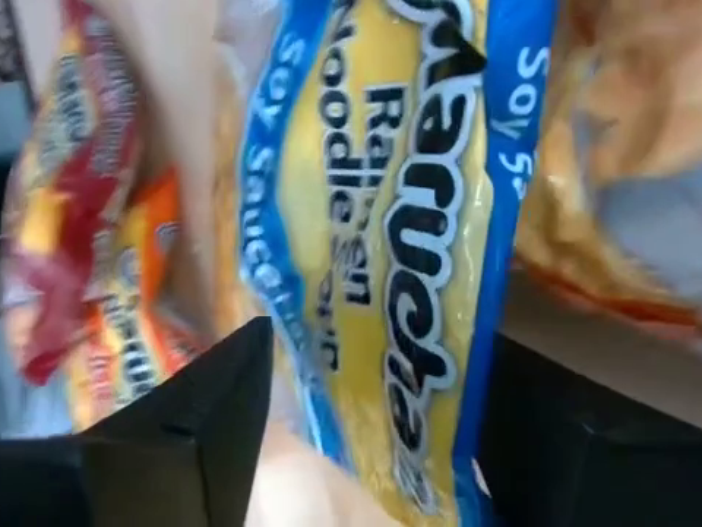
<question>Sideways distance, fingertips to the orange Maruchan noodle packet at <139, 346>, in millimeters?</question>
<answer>80 millimeters to the left</answer>
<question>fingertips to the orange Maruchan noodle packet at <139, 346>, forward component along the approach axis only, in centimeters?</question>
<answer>5.7 centimeters</answer>
